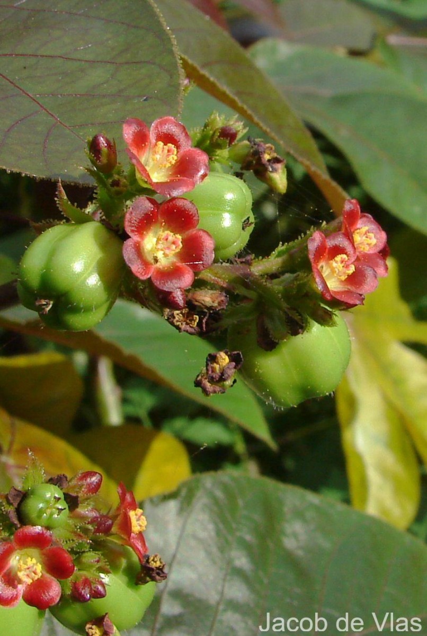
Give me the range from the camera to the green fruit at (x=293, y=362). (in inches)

4.2 in.

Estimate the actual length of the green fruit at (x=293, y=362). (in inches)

0.4 in.

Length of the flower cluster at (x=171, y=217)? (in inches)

0.6 in.

